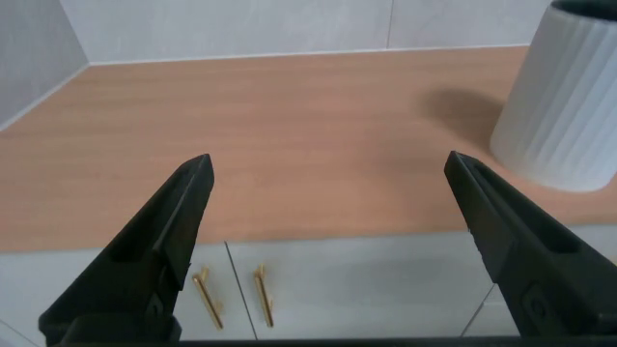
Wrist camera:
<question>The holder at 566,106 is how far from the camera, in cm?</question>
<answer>32.2</answer>
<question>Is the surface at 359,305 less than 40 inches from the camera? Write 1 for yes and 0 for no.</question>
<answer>1</answer>
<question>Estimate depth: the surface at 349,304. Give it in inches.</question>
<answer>18.5</answer>
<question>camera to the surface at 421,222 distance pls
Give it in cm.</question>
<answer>35.0</answer>
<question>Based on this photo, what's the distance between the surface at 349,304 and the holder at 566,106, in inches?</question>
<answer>14.6</answer>
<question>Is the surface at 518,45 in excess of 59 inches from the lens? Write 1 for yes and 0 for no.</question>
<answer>0</answer>
